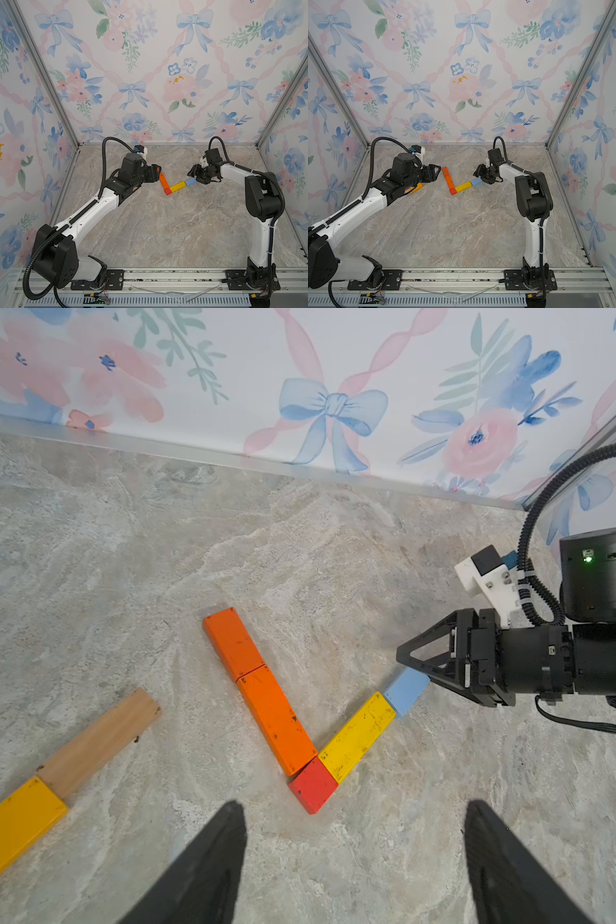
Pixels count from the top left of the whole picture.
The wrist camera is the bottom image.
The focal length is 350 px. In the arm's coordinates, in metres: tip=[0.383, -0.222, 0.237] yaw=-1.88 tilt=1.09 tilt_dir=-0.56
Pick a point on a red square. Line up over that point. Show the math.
Red square: at (312, 785)
Going straight down, the gripper lands at: (230, 841)
Error right in the image ≈ 0.057 m
Error up in the image ≈ 0.037 m
Image right, in the arm's axes = (cos(yaw), sin(yaw)) = (cos(-1.88), sin(-1.88)) = (-0.304, -0.953)
Image up, in the arm's axes = (-sin(yaw), cos(yaw)) = (0.953, -0.304)
Move = error right × image right + error up × image up = 0.057 × (-0.304, -0.953) + 0.037 × (0.953, -0.304) = (0.018, -0.066) m
Target = tip + move = (0.383, -0.222) + (0.018, -0.066) = (0.401, -0.288) m
Distance to move = √(0.018² + (-0.066)²) = 0.068 m
Lined up to begin with (within 0.02 m)? 0.068 ≥ 0.02, so no
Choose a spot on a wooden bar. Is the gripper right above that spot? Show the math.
Wooden bar: at (99, 741)
Going straight down, the gripper lands at: (230, 841)
Error right in the image ≈ -0.101 m
Error up in the image ≈ 0.055 m
Image right, in the arm's axes = (cos(yaw), sin(yaw)) = (cos(-1.88), sin(-1.88)) = (-0.304, -0.953)
Image up, in the arm's axes = (-sin(yaw), cos(yaw)) = (0.953, -0.304)
Move = error right × image right + error up × image up = -0.101 × (-0.304, -0.953) + 0.055 × (0.953, -0.304) = (0.083, 0.080) m
Target = tip + move = (0.383, -0.222) + (0.083, 0.080) = (0.466, -0.142) m
Distance to move = √(0.083² + 0.080²) = 0.115 m
Lined up (within 0.02 m)? 0.115 ≥ 0.02, so no
